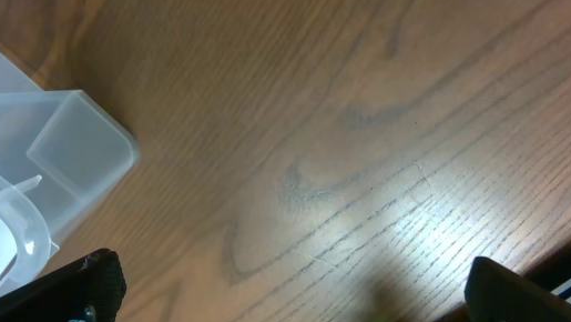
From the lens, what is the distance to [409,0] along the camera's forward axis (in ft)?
0.75

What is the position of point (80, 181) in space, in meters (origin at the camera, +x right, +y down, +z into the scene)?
(-0.170, 0.017, 0.300)

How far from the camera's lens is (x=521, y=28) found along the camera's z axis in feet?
0.74

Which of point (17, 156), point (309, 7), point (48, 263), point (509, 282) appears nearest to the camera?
point (509, 282)

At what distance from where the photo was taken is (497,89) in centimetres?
24.0

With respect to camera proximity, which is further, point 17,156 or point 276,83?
point 17,156

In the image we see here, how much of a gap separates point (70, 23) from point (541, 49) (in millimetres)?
327

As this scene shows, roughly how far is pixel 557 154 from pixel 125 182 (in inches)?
12.93

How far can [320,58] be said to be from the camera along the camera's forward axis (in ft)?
0.81

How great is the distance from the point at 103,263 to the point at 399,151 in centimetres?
21.9

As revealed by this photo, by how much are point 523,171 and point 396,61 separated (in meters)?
0.12

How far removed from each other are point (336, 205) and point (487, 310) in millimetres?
198

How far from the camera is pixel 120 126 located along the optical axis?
0.923 ft

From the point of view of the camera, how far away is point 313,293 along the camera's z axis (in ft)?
1.03

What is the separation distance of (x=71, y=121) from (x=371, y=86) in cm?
23.2

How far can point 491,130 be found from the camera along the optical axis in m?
0.25

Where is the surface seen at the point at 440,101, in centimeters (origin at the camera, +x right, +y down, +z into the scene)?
(10.8, -4.1, 24.7)

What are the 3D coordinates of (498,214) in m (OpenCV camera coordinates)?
(0.161, 0.041, 0.270)

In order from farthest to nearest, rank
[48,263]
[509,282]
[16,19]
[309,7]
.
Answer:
[48,263]
[16,19]
[309,7]
[509,282]

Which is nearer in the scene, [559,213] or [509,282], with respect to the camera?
[509,282]

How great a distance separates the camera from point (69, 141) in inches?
11.33

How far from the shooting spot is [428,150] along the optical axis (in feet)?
0.85
